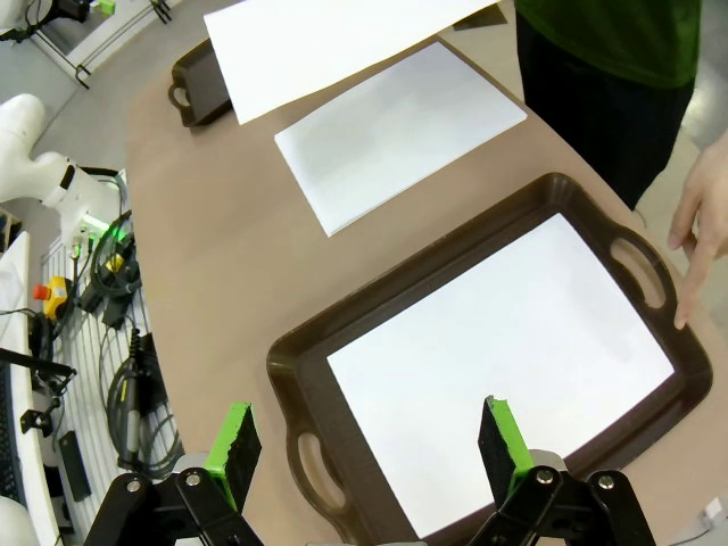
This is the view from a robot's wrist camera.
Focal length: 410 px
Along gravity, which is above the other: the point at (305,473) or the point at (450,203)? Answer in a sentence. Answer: The one that's higher is the point at (305,473).
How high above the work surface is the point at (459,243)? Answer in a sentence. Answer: The point at (459,243) is 2 cm above the work surface.
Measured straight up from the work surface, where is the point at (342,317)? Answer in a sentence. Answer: Measured up from the work surface, the point at (342,317) is at 2 cm.
